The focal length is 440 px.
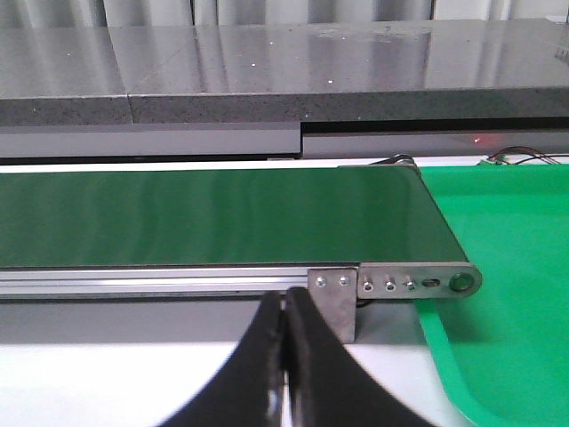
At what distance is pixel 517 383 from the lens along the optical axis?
0.945 feet

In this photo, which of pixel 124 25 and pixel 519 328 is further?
pixel 124 25

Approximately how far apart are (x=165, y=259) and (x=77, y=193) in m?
0.140

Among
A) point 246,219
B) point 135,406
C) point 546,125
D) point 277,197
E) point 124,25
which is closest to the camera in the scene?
point 135,406

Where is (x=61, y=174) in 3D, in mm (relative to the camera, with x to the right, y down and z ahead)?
(-210, -27, 422)

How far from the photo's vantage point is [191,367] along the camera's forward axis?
0.311 metres

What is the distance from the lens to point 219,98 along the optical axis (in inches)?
21.93

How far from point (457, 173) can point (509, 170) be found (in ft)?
0.189

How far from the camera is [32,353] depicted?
32.6 centimetres

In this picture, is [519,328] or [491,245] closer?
[519,328]

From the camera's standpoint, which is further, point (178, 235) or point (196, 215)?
point (196, 215)

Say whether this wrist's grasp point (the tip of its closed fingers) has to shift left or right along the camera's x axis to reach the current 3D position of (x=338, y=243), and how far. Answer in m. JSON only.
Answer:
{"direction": "right", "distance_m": 0.038}

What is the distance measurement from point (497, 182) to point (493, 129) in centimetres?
13.4

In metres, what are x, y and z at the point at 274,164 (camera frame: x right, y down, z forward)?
(-0.010, -0.054, 0.602)

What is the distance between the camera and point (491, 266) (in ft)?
1.287

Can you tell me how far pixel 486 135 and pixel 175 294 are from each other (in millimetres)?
479

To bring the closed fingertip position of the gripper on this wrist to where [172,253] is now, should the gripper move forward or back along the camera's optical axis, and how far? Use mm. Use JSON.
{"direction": "forward", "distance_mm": 194}

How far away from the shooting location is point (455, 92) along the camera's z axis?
55.0 centimetres

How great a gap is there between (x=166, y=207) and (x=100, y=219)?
0.171 ft

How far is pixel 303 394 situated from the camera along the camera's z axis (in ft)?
0.230

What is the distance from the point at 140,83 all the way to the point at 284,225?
38.3cm

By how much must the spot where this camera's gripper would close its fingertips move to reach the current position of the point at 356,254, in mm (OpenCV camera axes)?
(48, 4, 187)

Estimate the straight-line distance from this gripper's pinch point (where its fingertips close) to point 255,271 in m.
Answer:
0.182

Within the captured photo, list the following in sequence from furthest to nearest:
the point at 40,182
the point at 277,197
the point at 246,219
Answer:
the point at 40,182
the point at 277,197
the point at 246,219

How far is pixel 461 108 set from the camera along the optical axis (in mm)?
561

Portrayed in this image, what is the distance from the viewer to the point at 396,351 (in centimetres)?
31.8

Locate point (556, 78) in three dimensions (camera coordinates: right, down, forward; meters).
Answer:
(0.363, -0.165, 0.585)
